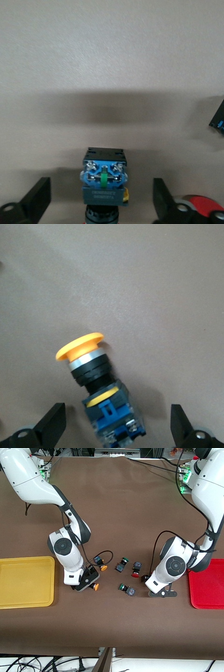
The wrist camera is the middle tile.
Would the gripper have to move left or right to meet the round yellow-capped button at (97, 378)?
left
